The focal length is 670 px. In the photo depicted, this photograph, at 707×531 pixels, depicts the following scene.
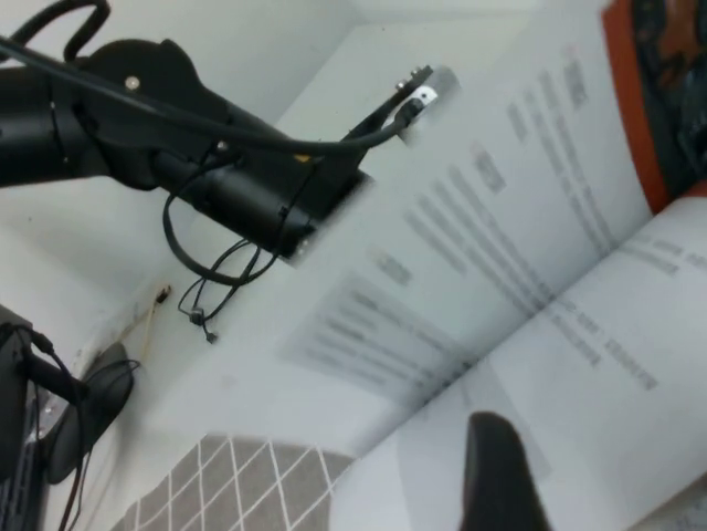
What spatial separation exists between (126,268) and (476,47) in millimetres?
607

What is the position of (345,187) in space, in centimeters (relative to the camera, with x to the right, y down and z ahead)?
(-0.3, -4.6, 33.1)

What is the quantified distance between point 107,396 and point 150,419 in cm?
13.1

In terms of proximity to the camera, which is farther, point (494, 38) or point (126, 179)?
point (494, 38)

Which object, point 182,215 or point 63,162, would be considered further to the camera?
point 182,215

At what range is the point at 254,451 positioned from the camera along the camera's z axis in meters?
0.51

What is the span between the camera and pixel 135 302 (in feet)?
3.34

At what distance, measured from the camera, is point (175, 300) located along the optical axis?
89.8cm

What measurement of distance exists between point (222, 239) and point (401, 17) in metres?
0.37

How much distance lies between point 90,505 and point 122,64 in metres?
0.52

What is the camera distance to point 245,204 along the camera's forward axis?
0.33 m

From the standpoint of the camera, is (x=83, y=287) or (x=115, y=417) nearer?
(x=115, y=417)

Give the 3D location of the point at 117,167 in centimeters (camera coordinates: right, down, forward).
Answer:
(-12.0, -5.8, 34.5)

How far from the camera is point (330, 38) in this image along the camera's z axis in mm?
965

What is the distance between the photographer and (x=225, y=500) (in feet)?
1.65

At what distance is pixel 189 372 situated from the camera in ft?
2.32

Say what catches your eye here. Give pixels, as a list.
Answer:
- lifted page (475,221)

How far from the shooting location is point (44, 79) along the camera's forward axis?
1.052 feet
